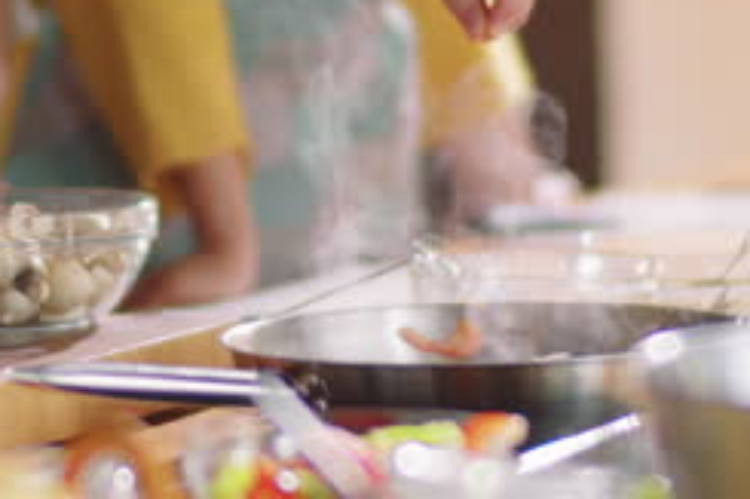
Question: How much farther off is pixel (485, 273) than the frying pan at (405, 378)?
Answer: 0.36 m

Question: In this picture, how far from the camera is the bowl of mushrooms at (35, 255)?
Answer: 2.16 m

Question: So how far away from us is pixel (326, 75) in this picture?
Answer: 3.24 m

Question: Pixel (203, 154) is how far from the camera?
Answer: 3.05 m

Question: Estimate how far from the lens pixel (240, 19) is.
Answer: 3.20 m

Question: Estimate how far pixel (240, 19) lies from the frying pan at (405, 378) in the physical scene.
Answer: 1.36 m

